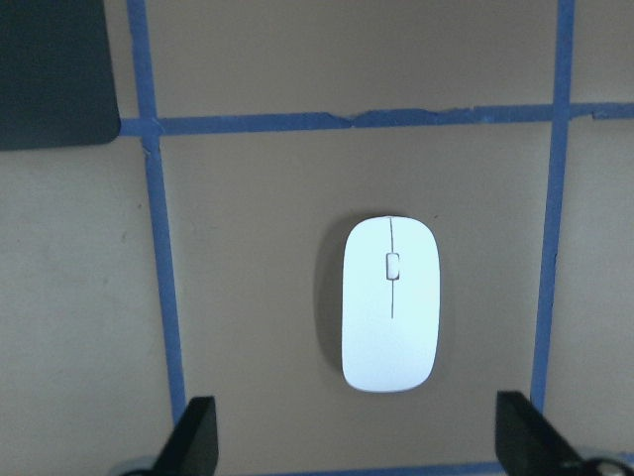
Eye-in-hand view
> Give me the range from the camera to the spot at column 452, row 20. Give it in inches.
roughly 10.0 inches
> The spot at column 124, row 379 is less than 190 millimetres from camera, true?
no
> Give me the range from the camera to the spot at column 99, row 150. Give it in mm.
roughly 265 millimetres
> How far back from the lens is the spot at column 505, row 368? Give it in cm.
roughly 30.5 centimetres
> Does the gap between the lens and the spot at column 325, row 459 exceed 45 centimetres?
no
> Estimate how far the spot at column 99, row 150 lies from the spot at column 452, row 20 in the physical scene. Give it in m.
roughly 0.214 metres
